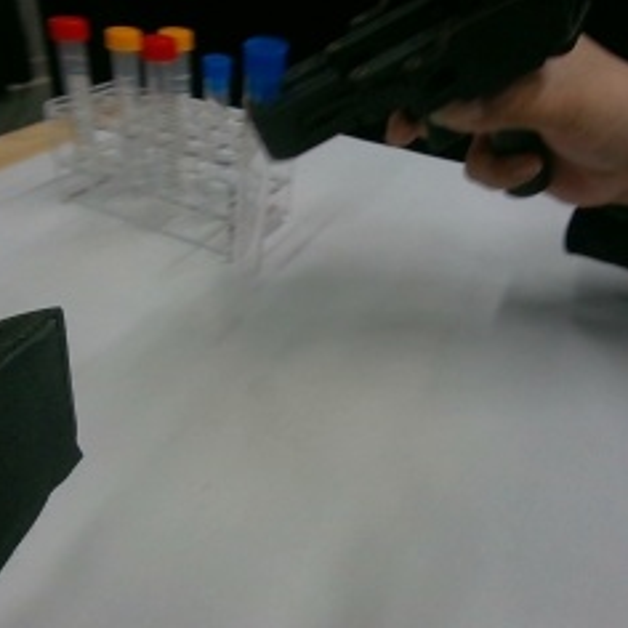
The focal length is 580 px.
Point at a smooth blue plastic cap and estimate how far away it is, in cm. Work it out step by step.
Location: (264, 49)
Opposite edges: (266, 38), (266, 102)
Apparent size = 102 − 38 = 64 px
True size ≈ 2.5 cm
Distance = focal length × true size / apparent size = 580 × 2.5 / 64 = 22.7 cm
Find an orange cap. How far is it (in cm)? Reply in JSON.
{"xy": [123, 35], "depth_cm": 37.5}
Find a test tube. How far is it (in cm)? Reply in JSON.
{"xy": [67, 25], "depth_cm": 36.2}
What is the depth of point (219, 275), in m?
0.372
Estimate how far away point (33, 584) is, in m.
0.205
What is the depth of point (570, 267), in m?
0.418
